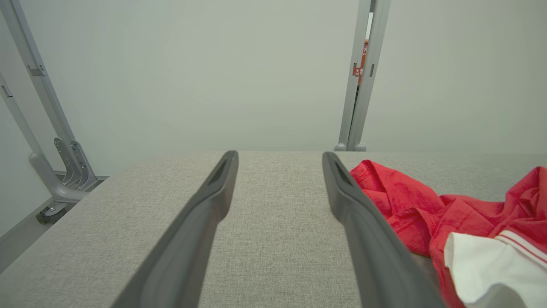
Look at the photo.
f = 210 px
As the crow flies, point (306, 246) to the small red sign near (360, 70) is 55.0 centimeters.
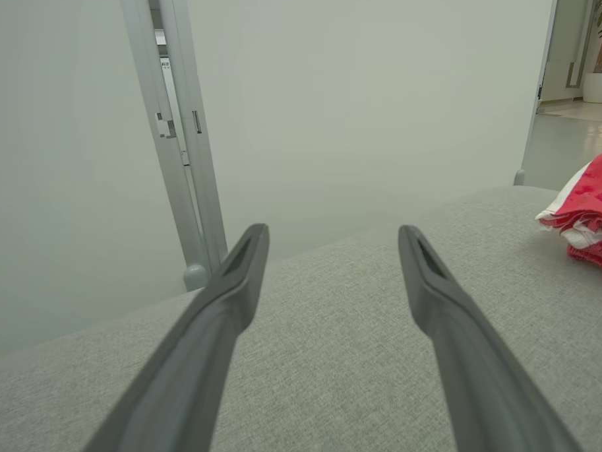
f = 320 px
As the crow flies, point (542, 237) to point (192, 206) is 50.2 centimeters.
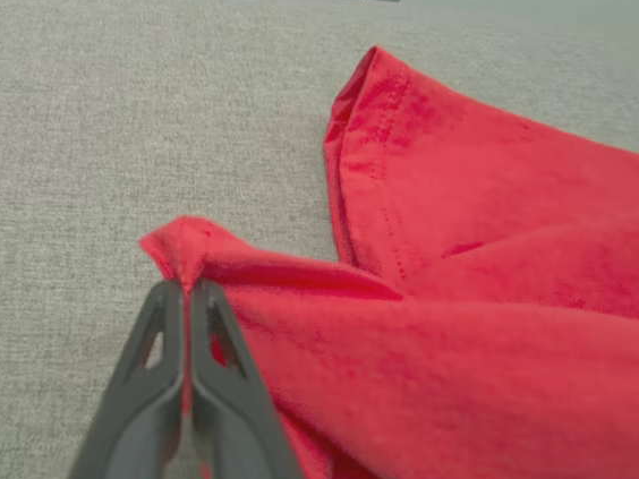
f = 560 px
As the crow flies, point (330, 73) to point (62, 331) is 17.9 centimeters.
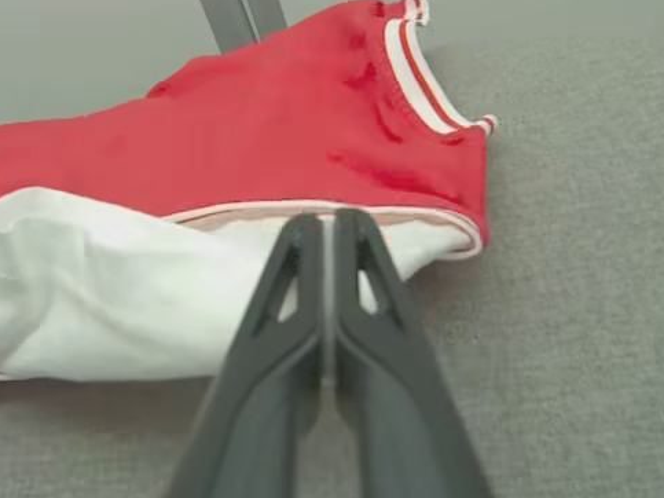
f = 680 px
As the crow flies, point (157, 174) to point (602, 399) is 19.0 centimeters.
